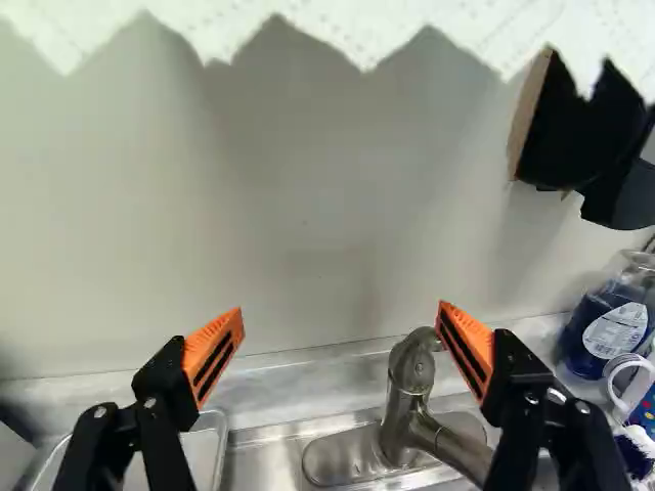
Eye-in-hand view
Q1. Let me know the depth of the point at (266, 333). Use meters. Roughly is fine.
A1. 0.35 m

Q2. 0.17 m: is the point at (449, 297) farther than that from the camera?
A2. Yes

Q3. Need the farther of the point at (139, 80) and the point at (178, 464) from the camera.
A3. The point at (139, 80)

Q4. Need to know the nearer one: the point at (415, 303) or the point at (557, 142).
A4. The point at (557, 142)

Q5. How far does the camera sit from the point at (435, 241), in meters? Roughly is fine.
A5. 0.31 m

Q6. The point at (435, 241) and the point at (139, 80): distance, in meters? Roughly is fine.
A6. 0.33 m

